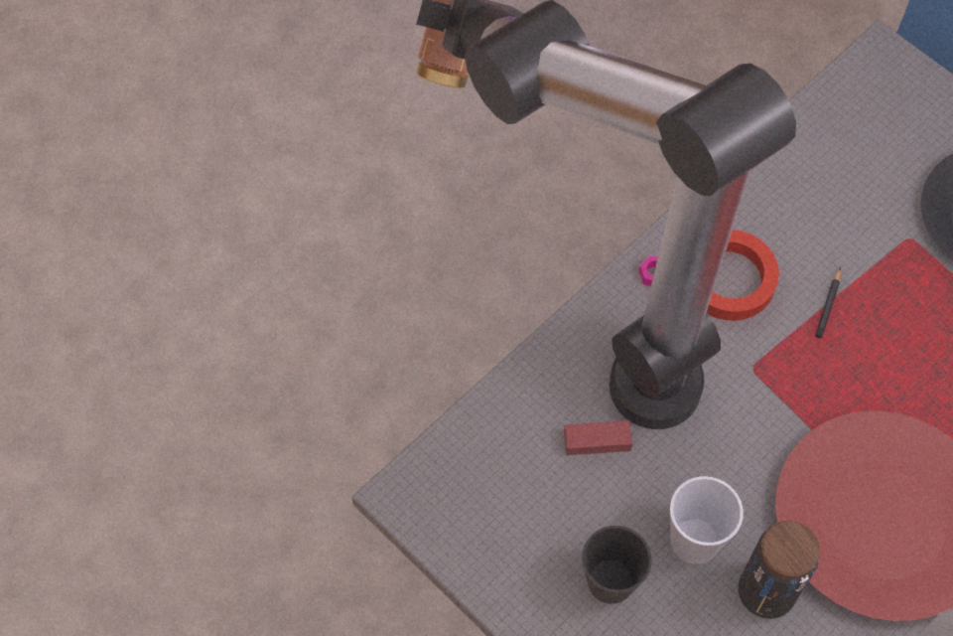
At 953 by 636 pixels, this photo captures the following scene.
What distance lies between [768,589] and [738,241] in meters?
0.46

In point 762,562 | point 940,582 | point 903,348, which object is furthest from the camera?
point 903,348

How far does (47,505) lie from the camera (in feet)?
8.86

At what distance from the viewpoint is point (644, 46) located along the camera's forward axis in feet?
10.30

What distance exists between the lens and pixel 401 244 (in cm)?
293.3

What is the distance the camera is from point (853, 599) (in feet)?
5.69

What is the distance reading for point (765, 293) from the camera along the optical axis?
1.90 metres

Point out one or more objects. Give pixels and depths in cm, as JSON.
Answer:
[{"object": "jar", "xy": [778, 569], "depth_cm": 161.8}]

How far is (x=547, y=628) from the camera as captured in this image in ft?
5.70

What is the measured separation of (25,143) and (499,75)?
1809mm

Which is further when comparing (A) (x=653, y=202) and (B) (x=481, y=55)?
(A) (x=653, y=202)

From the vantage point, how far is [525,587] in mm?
1759

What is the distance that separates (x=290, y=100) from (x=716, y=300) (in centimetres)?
139.6

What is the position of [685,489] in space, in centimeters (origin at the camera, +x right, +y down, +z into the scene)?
(22.3, 18.2, 172.2)

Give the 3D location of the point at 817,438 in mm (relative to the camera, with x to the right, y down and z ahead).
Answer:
(384, 136, 1818)

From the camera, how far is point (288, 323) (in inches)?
112.56

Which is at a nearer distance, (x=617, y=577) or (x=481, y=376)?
(x=617, y=577)

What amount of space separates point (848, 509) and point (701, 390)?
0.684 feet
